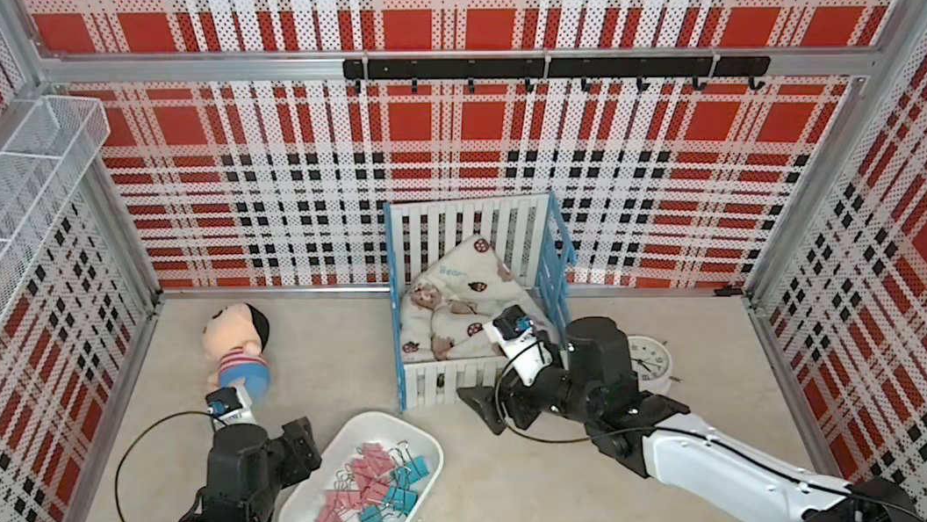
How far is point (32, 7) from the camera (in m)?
0.862
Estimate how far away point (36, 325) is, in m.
0.932
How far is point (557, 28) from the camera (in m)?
0.898
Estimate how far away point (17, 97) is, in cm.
88.7
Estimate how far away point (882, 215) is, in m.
0.947
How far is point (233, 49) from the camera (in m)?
0.918
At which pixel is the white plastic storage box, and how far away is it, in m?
(352, 516), 0.935 m
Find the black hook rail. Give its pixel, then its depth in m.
(695, 68), 0.904 m
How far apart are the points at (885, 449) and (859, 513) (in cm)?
55.1
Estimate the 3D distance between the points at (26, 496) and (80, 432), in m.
0.154
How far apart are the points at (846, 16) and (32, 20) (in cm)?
111.5
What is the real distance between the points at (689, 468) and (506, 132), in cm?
64.7
